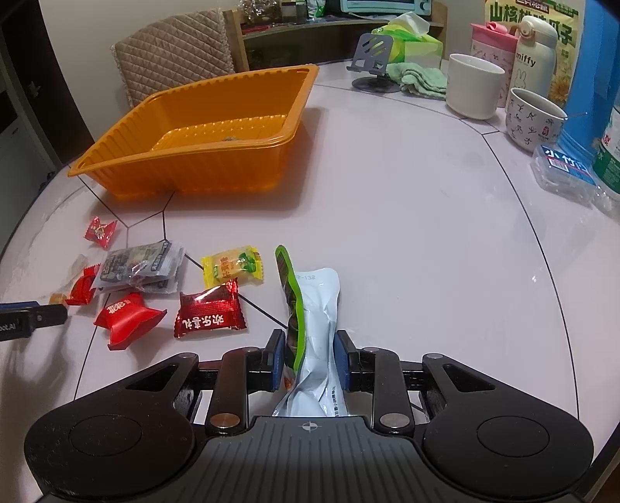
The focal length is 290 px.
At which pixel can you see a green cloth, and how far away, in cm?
(420, 79), 36.2 cm

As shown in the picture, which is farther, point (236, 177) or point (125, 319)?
point (236, 177)

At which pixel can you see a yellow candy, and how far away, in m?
(232,266), 0.203 m

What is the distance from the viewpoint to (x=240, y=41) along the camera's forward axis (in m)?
0.71

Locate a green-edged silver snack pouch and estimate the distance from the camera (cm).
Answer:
[318,309], 14.3 cm

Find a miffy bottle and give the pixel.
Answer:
(534,58)

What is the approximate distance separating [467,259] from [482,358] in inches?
3.15

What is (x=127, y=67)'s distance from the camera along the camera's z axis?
71.3 centimetres

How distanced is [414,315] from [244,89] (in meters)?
0.36

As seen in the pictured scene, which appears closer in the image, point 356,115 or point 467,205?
point 467,205

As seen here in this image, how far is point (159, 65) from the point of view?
770mm

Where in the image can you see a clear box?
(564, 172)

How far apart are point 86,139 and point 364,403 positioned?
2.97m

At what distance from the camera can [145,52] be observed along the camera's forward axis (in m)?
0.71

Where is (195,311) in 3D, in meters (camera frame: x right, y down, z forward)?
(-0.077, 0.030, 0.183)

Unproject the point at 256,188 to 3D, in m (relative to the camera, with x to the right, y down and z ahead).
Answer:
(-0.051, -0.076, 0.269)

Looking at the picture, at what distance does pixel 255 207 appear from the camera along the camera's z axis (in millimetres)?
257

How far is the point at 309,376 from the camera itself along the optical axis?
0.12 metres

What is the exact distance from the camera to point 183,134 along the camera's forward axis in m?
0.37

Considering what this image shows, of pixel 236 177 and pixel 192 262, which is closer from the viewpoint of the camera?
pixel 192 262

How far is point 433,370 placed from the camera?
3.07 inches

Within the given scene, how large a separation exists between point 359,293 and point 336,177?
0.13m

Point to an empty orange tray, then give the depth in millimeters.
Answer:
[128,147], 319 millimeters
